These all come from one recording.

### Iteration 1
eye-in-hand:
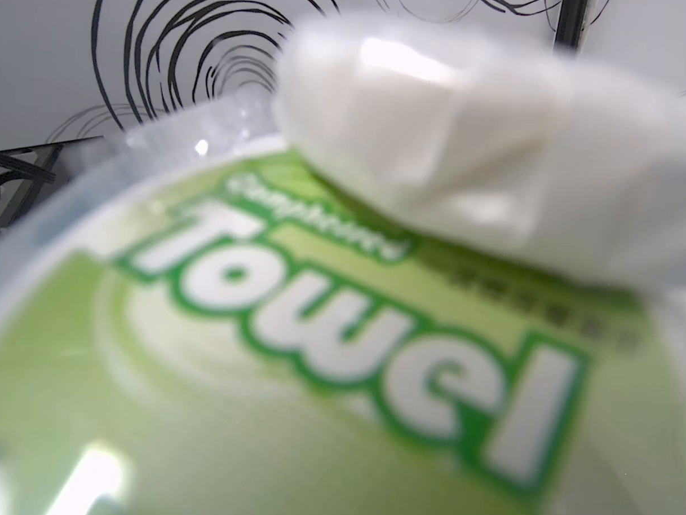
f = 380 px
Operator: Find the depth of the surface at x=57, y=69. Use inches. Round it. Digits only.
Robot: 19
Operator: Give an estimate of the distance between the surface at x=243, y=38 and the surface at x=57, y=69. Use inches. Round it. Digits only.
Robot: 8
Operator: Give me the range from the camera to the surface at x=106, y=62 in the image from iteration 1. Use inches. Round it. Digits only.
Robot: 19

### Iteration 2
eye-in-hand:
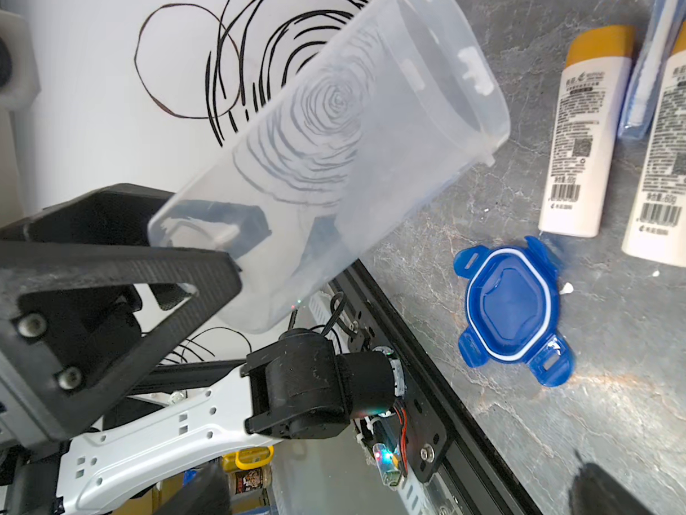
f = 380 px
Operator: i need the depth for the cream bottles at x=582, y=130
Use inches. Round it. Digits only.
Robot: 9
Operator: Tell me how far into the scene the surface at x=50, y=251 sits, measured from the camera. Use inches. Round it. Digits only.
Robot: 5

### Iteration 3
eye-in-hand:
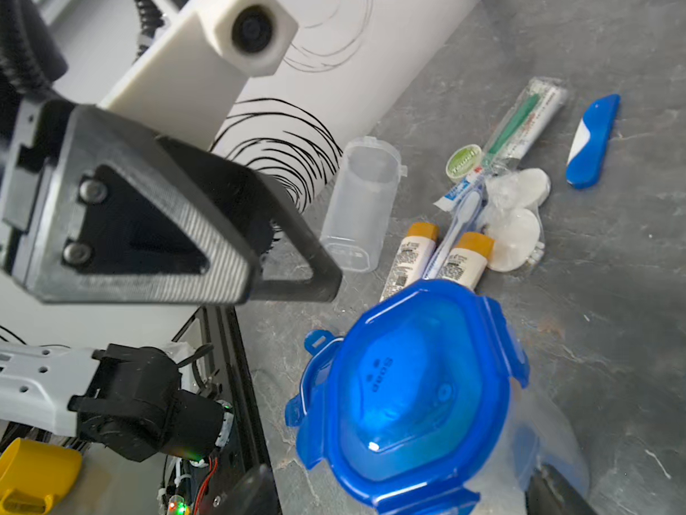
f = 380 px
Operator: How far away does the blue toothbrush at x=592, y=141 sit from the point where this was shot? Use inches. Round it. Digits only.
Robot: 12
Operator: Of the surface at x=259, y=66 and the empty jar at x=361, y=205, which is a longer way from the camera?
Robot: empty jar at x=361, y=205
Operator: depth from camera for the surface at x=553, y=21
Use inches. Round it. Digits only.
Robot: 18
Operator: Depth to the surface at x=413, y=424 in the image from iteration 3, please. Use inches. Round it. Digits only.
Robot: 5
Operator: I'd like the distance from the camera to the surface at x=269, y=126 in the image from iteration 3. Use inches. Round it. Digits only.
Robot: 27

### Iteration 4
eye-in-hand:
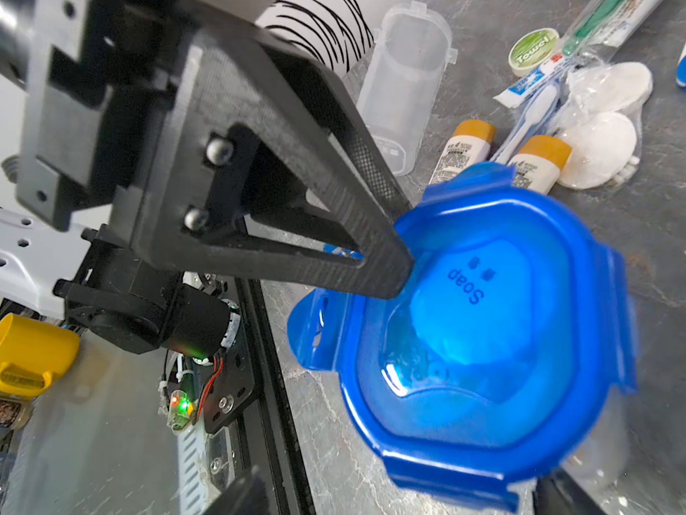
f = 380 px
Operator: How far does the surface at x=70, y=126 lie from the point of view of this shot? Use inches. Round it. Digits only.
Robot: 4
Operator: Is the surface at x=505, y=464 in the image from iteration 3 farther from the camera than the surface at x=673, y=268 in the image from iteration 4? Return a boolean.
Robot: False

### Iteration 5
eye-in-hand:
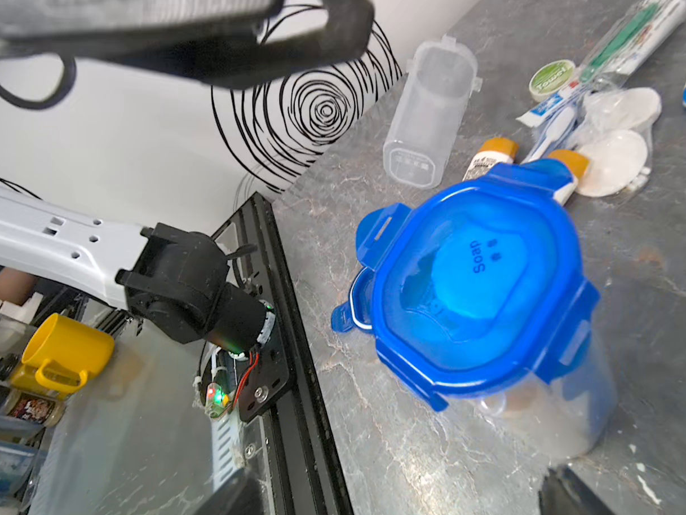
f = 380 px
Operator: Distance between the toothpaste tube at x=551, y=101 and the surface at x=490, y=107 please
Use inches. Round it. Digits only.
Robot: 4
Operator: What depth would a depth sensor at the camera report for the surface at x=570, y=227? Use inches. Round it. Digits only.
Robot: 5
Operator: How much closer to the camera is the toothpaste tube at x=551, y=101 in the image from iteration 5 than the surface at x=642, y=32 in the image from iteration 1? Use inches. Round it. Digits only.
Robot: 8
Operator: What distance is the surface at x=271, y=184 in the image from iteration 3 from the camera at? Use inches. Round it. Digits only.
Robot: 8
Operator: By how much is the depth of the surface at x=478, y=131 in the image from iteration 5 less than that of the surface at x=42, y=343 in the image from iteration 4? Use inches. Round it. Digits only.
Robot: 10
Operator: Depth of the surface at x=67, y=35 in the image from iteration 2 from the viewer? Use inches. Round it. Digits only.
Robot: 18
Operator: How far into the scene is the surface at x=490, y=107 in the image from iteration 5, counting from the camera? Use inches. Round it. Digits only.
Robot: 17
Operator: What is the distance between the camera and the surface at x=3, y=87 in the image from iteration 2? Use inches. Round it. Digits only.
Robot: 6
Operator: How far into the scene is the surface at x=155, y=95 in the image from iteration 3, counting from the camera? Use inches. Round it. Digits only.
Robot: 7
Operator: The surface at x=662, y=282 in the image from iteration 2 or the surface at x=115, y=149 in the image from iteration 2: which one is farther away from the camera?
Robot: surface at x=115, y=149 in the image from iteration 2
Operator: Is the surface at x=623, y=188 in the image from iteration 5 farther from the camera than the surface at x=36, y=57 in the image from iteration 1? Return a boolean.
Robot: False
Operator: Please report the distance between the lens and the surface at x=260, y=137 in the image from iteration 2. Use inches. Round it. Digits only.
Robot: 6
